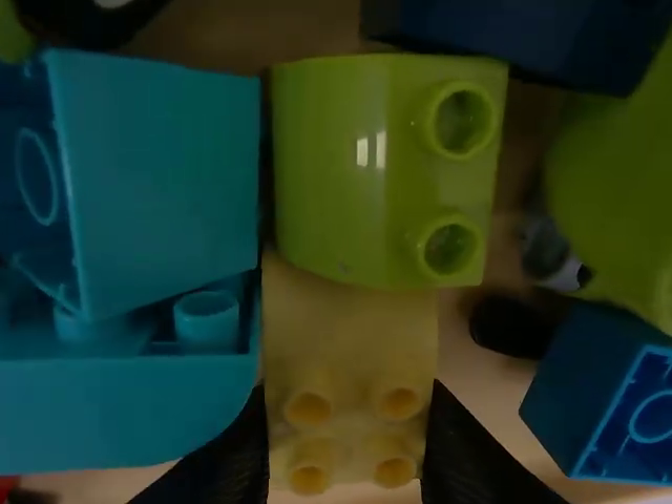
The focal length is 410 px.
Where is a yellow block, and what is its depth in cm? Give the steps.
Pixel: (352, 340)
Edge pixels: (265, 383), (432, 383)
Size in pixels = 432 − 265 = 167 px
Actual size ≈ 3.0 cm
Distance = focal length × actual size ÷ size in pixels = 410 × 3.0 ÷ 167 = 7.4 cm
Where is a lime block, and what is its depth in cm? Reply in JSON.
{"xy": [383, 169], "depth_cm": 5.2}
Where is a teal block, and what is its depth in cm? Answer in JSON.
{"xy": [159, 179], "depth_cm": 5.2}
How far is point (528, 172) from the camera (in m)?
0.088
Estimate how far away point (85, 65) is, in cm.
4.5
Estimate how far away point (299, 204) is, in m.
0.061
